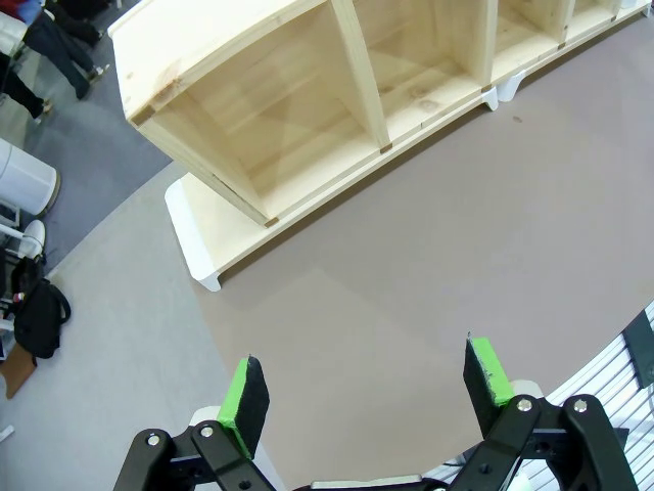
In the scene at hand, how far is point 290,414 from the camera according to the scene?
0.50m

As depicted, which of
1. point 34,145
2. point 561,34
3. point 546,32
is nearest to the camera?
point 561,34

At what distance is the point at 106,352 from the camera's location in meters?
1.59

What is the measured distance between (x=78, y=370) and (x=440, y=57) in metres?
2.12

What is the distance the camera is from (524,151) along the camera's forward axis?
0.50 m

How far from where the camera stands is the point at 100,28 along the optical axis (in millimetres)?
2561

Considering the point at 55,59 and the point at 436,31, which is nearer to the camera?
the point at 436,31

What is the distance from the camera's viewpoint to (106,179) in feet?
6.17

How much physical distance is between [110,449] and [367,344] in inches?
67.96

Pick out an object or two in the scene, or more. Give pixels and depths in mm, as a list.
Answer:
- wooden shelf (307,92): 550 mm
- brown tabletop (429,246): 511 mm

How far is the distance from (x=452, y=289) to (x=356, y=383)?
18.4 cm

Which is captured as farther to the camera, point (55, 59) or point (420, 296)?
point (55, 59)

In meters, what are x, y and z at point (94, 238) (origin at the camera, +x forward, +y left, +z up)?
(1.799, 1.305, 0.068)

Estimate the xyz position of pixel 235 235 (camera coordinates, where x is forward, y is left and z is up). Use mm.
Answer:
(535, 135, 22)

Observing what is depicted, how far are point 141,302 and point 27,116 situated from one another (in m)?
2.83

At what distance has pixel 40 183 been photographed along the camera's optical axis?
6.243 ft

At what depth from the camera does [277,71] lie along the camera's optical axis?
50.4 centimetres

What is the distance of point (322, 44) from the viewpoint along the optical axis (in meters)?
0.40
